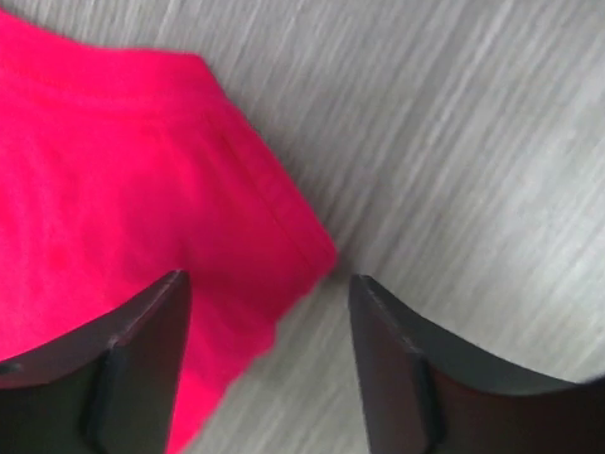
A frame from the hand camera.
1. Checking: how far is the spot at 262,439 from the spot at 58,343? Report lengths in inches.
4.2 inches
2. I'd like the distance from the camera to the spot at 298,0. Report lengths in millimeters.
142 millimeters
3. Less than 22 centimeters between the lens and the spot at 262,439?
yes
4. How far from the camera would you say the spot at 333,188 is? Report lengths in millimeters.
151 millimeters
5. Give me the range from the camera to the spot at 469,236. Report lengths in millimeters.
145 millimeters
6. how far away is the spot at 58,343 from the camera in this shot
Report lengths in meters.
0.089 meters
